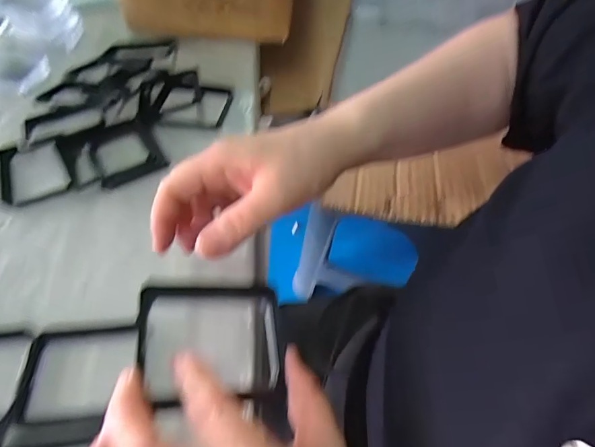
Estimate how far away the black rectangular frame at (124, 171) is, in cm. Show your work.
Endpoints: (93, 164), (155, 139)
Real size ≈ 6.6 cm
Apparent size = √((155 - 93)² + (164 - 139)²) = 67 px
Focal length ≈ 390 px
Distance = focal length · real size / apparent size = 390 · 6.6 / 67 = 38.4 cm
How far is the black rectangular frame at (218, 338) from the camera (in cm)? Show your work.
Endpoints: (137, 347), (282, 347)
Real size ≈ 8.0 cm
Apparent size = 282 - 137 = 145 px
Distance = focal length · real size / apparent size = 390 · 8.0 / 145 = 21.5 cm
